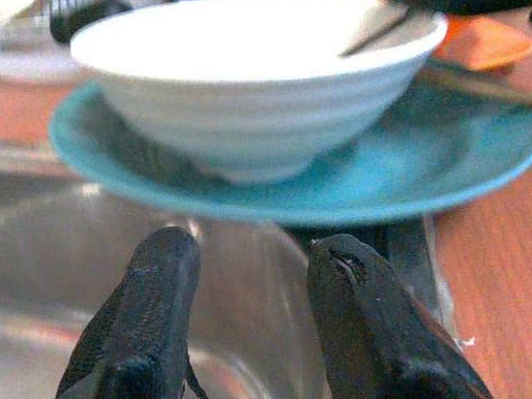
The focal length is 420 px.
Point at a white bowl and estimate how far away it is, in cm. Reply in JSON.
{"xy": [236, 82], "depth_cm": 12.1}
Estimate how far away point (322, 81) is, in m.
0.12
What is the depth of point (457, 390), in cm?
5.8
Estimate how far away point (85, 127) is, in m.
0.21
